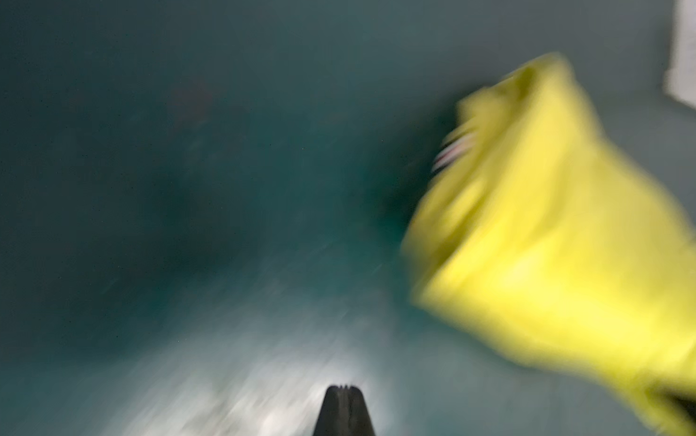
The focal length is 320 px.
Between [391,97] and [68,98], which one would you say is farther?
[391,97]

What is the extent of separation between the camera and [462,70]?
17.8 cm

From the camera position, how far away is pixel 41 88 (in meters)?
0.097

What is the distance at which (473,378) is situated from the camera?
0.645 ft

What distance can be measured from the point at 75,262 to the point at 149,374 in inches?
1.76

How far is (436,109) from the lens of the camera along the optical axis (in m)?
0.170

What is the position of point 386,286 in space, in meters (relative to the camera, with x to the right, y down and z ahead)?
(0.019, 0.033, 0.161)

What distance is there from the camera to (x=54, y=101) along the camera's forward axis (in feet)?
0.322

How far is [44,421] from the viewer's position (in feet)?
0.325

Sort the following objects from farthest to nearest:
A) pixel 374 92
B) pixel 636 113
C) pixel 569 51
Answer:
pixel 636 113 → pixel 569 51 → pixel 374 92

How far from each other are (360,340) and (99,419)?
10.5 cm

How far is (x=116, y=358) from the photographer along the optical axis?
10.8cm

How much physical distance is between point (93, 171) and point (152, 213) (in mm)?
21

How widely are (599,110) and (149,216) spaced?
0.307 metres

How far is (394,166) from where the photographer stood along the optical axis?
0.523 feet

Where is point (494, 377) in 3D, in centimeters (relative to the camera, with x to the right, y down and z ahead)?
(9.7, 9.9, 20.6)

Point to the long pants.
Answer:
(556, 259)

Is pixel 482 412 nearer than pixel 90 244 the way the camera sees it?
No
